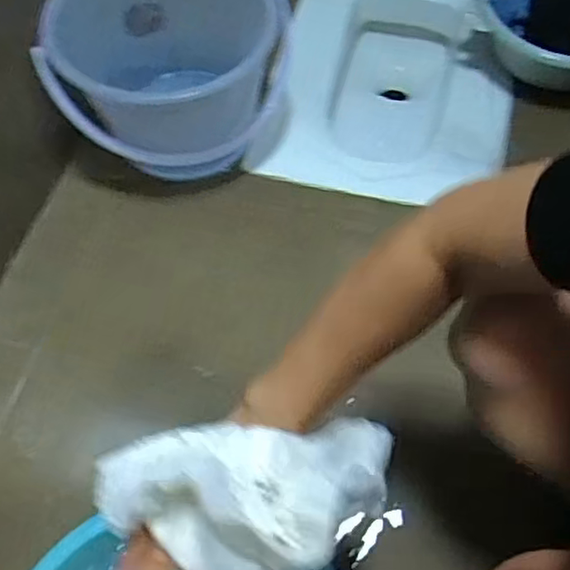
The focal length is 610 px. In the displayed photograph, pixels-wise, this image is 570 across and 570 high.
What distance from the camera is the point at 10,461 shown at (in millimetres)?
817

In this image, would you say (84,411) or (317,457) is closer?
(317,457)

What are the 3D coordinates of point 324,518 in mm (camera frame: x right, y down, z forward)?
(27, 157, 412)

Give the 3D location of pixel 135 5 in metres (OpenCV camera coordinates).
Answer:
(-0.233, -0.437, 0.969)

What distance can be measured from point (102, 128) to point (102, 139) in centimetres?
1.5

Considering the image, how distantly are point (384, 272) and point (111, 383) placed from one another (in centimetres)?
56.7

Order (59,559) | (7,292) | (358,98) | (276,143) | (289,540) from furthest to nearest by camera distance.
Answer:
1. (358,98)
2. (276,143)
3. (7,292)
4. (59,559)
5. (289,540)

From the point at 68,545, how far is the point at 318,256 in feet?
1.594

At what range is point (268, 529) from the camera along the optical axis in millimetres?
427

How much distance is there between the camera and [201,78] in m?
1.058

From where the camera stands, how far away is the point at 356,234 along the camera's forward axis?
36.00 inches

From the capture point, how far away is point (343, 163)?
0.995 metres

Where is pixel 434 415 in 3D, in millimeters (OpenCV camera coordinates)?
(200, 174, 813)

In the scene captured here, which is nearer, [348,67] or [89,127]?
[89,127]

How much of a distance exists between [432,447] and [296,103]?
2.137ft

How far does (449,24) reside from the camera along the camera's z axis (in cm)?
121.1

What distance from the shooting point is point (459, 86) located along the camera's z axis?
104.8 centimetres

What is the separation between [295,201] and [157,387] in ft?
1.145

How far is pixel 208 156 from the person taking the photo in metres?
0.906

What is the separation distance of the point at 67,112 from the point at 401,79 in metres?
0.722

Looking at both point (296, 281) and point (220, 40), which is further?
point (220, 40)

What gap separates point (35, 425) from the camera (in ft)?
2.747

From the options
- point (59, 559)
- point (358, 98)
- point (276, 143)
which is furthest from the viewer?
point (358, 98)
